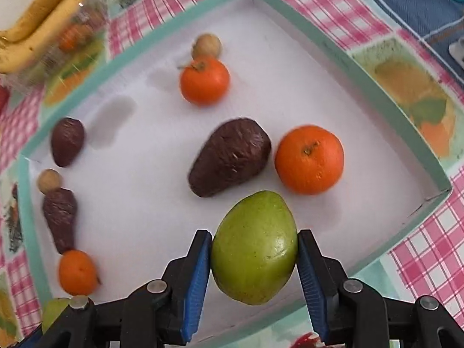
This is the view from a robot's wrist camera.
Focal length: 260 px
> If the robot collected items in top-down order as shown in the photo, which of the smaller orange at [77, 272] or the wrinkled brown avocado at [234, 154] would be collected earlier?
the wrinkled brown avocado
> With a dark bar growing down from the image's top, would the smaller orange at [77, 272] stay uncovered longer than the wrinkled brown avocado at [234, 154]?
yes
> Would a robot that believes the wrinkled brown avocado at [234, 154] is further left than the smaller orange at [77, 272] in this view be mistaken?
yes
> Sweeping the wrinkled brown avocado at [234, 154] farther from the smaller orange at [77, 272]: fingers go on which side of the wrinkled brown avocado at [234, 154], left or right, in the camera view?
left
